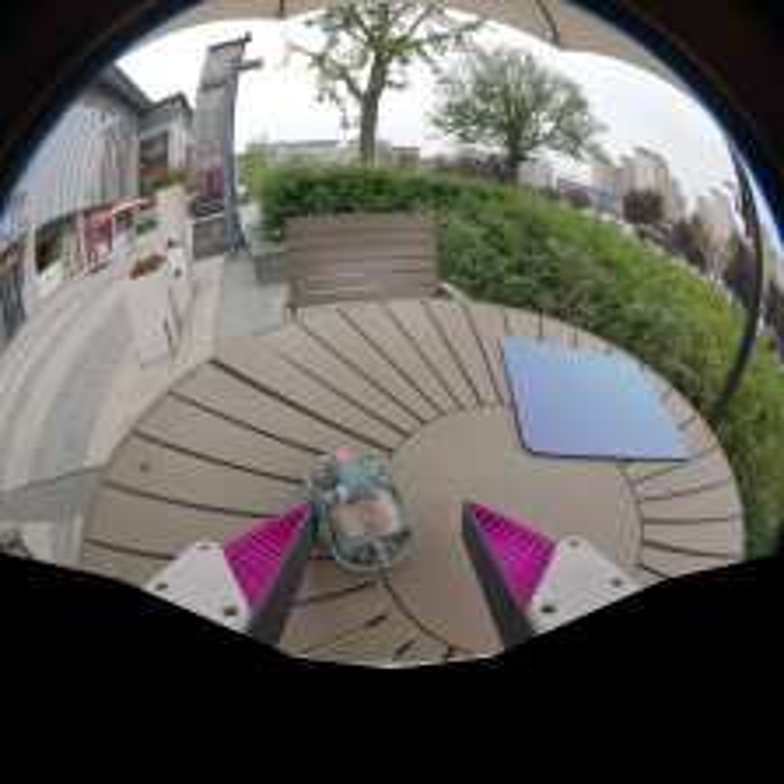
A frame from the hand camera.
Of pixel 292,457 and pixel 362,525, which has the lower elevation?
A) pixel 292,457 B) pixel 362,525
A)
